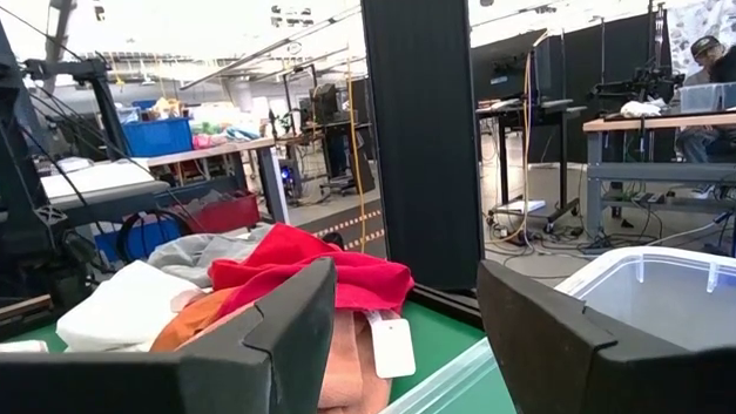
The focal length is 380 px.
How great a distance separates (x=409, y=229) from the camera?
2240 mm

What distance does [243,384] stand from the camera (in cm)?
5.1

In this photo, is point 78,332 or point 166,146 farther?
point 166,146

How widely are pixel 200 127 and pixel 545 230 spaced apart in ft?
9.915

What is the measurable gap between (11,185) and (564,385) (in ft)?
2.438

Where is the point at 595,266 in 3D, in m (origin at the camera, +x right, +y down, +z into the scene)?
(0.141, 0.037, 0.231)

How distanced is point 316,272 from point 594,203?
3.499 metres

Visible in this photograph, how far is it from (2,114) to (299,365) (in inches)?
29.35

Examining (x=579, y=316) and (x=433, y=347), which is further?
(x=433, y=347)

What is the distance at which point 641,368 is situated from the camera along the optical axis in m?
0.051

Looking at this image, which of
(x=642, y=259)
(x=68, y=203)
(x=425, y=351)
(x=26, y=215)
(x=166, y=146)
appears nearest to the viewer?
(x=642, y=259)

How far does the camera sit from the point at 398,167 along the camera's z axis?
2.163 metres

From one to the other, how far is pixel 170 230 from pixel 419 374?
5.504 ft

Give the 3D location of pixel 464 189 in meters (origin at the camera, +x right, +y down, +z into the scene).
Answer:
(0.522, -0.095, 2.044)

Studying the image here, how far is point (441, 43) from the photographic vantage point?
73.94 inches

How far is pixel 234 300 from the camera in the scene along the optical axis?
1.296ft

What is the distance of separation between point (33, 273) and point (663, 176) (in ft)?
11.041

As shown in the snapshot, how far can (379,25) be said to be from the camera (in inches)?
78.02

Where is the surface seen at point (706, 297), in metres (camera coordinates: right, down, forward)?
(0.205, 0.055, 0.224)

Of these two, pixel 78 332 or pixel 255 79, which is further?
pixel 255 79

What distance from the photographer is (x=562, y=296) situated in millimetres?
79

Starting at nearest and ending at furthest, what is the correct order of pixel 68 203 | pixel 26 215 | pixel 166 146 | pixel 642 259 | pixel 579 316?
1. pixel 579 316
2. pixel 642 259
3. pixel 26 215
4. pixel 68 203
5. pixel 166 146

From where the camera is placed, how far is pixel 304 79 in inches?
218.94
